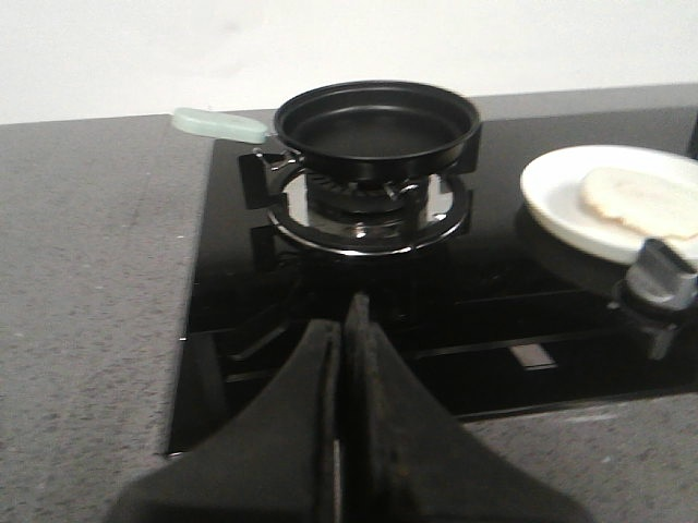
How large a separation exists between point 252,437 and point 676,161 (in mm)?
536

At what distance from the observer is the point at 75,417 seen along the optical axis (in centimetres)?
30.0

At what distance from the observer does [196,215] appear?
0.482 m

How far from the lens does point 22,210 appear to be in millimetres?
494

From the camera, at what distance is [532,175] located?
47.8 centimetres

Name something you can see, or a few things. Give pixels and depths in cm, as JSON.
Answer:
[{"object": "pale green handle", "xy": [218, 124], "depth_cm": 35.8}]

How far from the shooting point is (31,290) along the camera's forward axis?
0.396 meters

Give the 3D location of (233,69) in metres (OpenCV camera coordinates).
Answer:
(-0.146, -0.211, 0.675)

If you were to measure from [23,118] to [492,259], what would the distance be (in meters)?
0.601

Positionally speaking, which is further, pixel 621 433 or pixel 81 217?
pixel 81 217

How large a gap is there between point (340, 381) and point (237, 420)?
33 mm

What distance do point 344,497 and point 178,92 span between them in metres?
0.666

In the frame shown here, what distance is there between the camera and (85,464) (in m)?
0.276

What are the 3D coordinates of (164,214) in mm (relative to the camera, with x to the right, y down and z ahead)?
(-168, -21, 485)

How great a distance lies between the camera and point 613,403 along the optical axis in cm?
29.9

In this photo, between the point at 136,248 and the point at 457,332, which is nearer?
the point at 457,332

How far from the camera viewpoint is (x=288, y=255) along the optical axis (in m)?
0.421

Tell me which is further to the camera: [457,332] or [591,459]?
[457,332]
